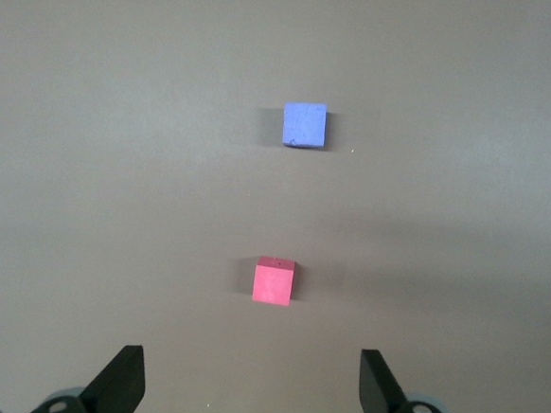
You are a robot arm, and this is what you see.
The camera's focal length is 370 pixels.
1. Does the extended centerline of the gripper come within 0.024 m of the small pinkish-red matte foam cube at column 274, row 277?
no
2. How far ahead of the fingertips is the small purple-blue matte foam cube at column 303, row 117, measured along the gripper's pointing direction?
0.390 m
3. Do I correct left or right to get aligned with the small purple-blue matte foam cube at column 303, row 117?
right
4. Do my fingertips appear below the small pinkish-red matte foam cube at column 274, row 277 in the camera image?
yes
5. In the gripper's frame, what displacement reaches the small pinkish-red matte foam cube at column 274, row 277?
right: 0.007 m / down: 0.046 m / forward: 0.413 m
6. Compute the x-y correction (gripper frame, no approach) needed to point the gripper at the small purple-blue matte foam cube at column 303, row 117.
right: 0.050 m / up: 0.194 m
